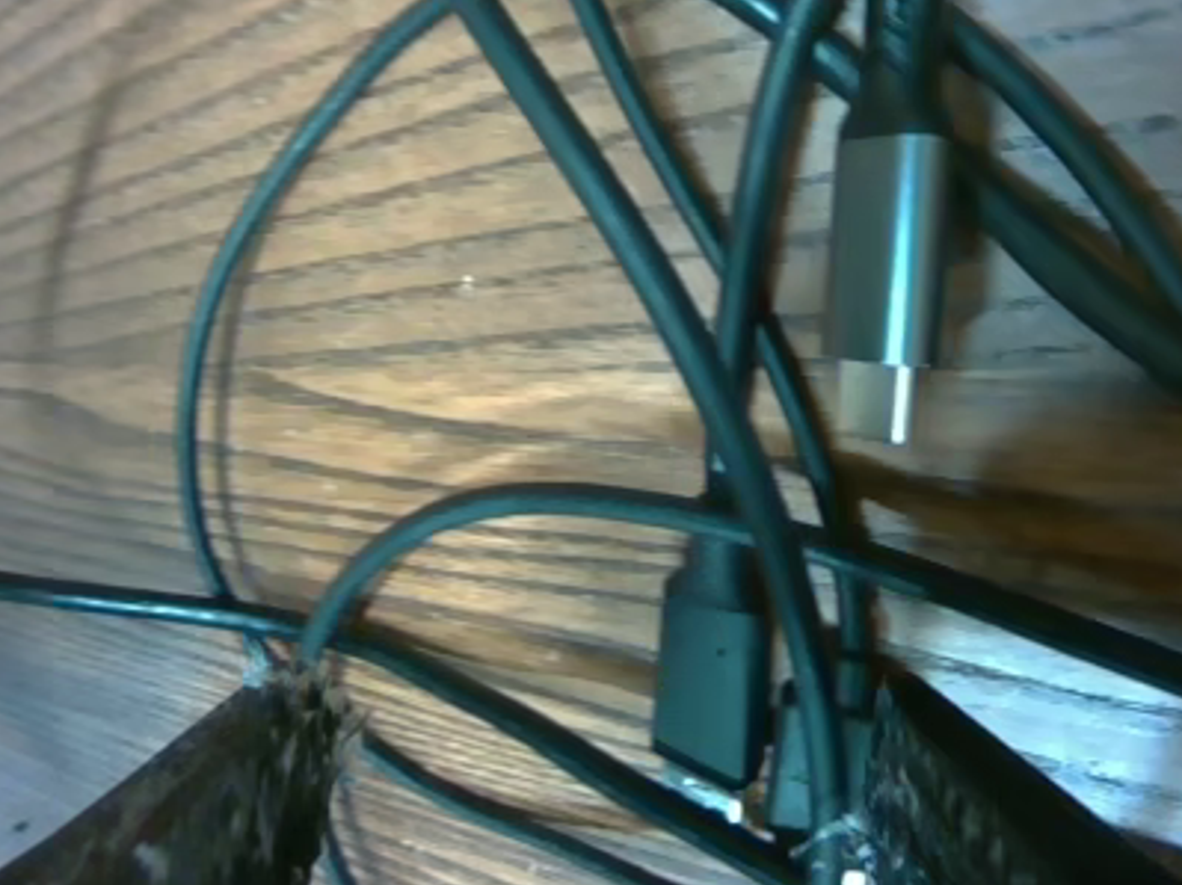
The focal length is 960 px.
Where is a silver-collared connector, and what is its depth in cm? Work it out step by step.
Position in the image: (890, 173)
Edge pixels: (876, 435), (894, 134)
Apparent span = sqrt((894 - 876)**2 + (435 - 134)**2) = 302 px
Real span ~ 3.0 cm
Distance = focal length * real span / apparent span = 960 * 3.0 / 302 = 9.5 cm
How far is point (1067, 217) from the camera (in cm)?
9.4
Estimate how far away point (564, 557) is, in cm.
13.6
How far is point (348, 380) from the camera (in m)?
0.150
